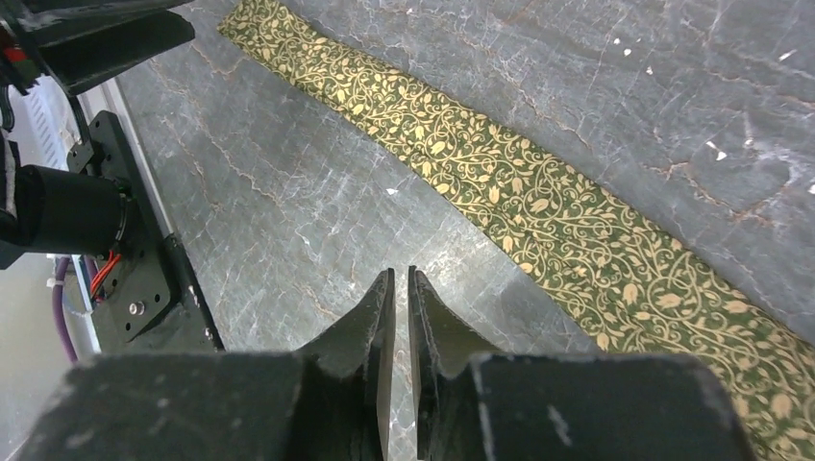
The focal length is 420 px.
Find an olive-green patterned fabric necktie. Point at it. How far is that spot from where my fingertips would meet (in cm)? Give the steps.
Where the fingertips would meet: pixel (400, 278), depth ≈ 15.0 cm
Olive-green patterned fabric necktie: pixel (640, 293), depth ≈ 17.1 cm
Ahead = object depth − fingertip depth = 17.1 − 15.0 = 2.1 cm
Right of the fingertips ≈ 9.9 cm
Down from the fingertips ≈ 0.9 cm
Straight-line distance = √(ahead² + right² + down²) = √(2.1² + 9.9² + 0.9²) = 10.2 cm
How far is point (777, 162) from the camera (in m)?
0.16
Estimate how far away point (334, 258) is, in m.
0.25
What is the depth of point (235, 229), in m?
0.29
